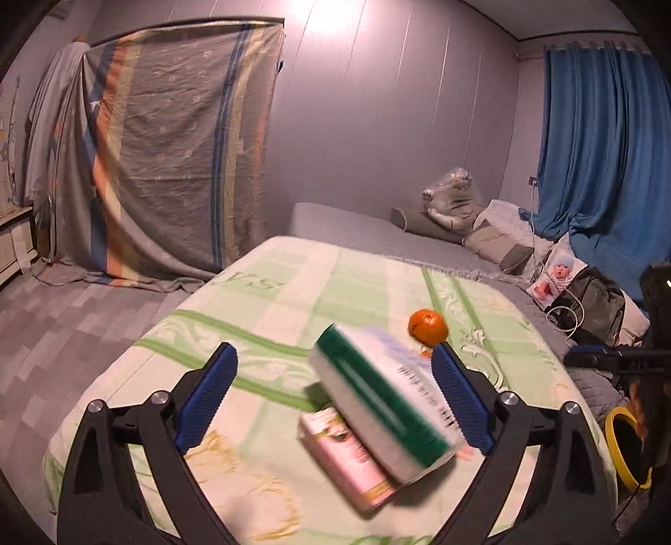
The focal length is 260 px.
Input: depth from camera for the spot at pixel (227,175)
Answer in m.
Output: It's 1.232 m away.
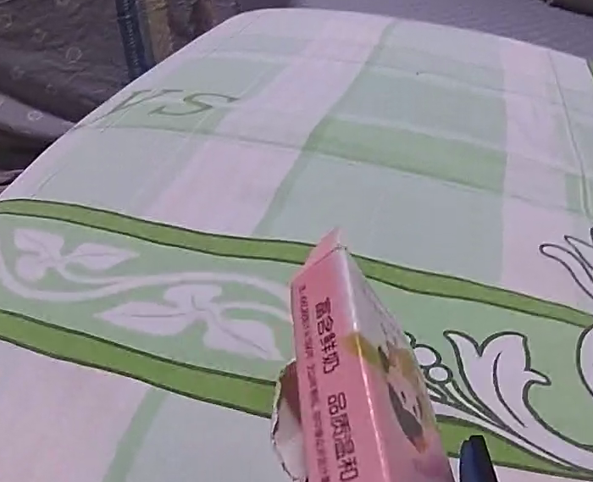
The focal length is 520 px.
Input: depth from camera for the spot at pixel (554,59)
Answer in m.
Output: It's 0.492 m away.
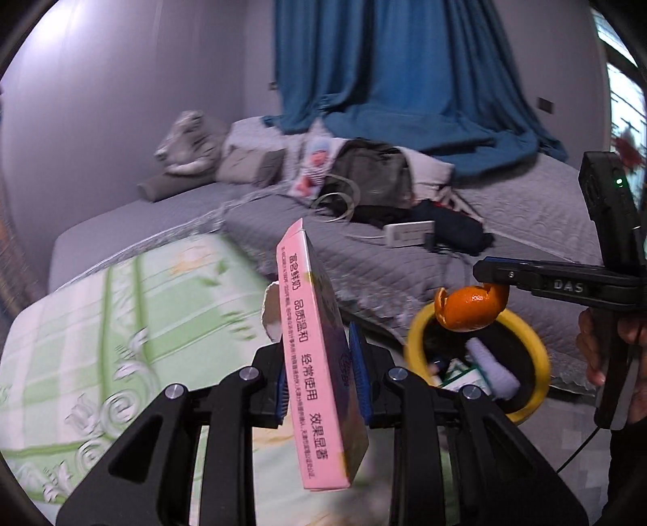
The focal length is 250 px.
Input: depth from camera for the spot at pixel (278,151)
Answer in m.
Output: It's 1.525 m away.
